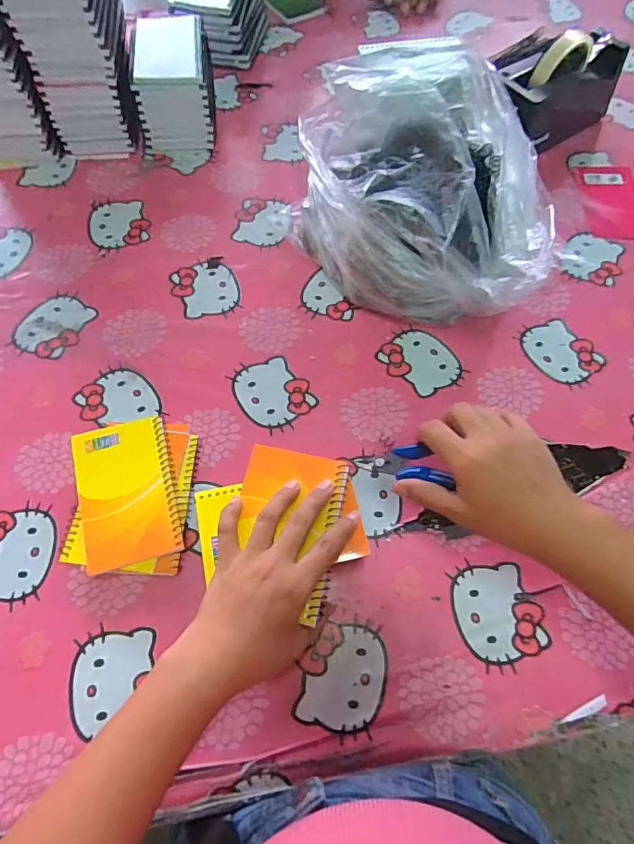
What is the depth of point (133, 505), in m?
0.43
